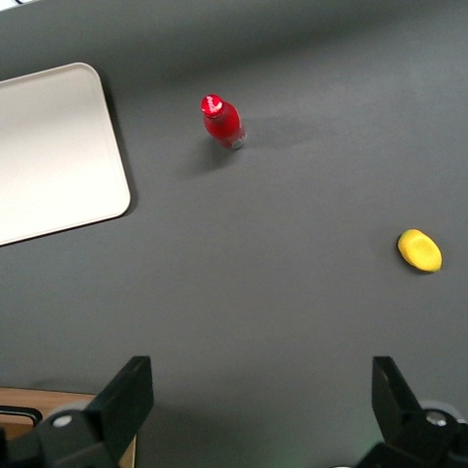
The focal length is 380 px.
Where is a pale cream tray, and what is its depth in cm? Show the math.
Location: (32, 156)
Edge pixels: (12, 79), (50, 233)
Span in the image = sqrt((50 - 12)**2 + (233 - 79)**2) = 159 px
True span ~ 27.6 cm
Depth = focal length * true span / span in the image = 380 * 27.6 / 159 = 66.0 cm
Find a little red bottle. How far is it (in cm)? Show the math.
Location: (223, 121)
Edge pixels: (206, 127), (239, 115)
Span in the image = sqrt((239 - 206)**2 + (127 - 115)**2) = 35 px
True span ~ 5.1 cm
Depth = focal length * true span / span in the image = 380 * 5.1 / 35 = 55.4 cm
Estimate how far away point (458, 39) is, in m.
0.659
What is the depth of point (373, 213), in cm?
67.3
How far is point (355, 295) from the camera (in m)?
0.680
